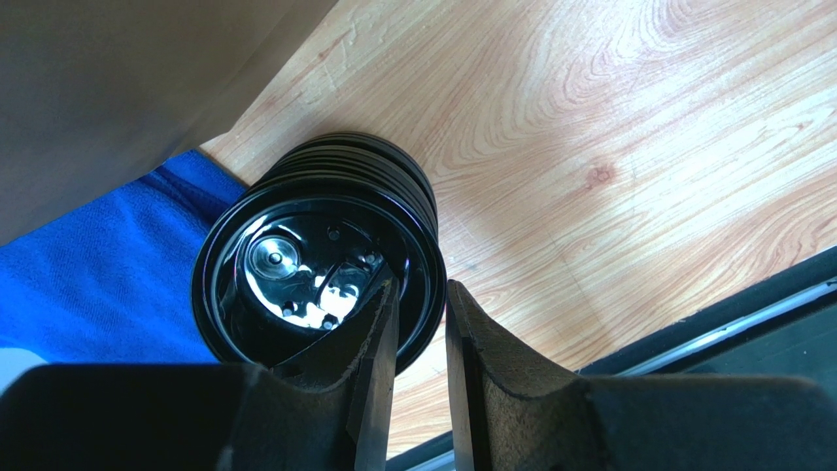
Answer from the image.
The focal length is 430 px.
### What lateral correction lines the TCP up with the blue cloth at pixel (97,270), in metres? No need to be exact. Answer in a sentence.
The TCP must translate sideways to align with the blue cloth at pixel (97,270), by 0.18 metres left.

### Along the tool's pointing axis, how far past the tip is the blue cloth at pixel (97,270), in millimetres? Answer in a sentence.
The blue cloth at pixel (97,270) lies ahead of the gripper tips, along the gripper axis, by 52 millimetres.

